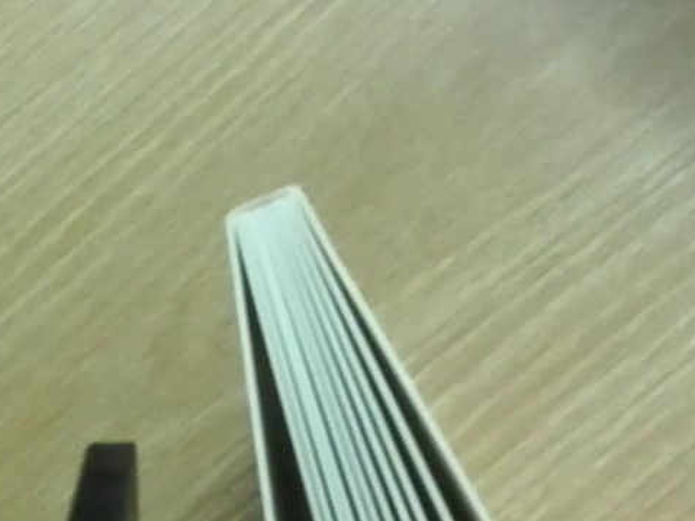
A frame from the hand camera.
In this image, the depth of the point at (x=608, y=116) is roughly 287 mm.
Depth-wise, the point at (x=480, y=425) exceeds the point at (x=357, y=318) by 94 mm.
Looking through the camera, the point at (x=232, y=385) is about 266 mm away.
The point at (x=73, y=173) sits 289 mm from the camera.
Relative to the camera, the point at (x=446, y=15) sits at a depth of 299 mm.
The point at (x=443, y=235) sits 277 mm from the camera.
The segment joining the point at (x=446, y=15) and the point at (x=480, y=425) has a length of 113 mm.
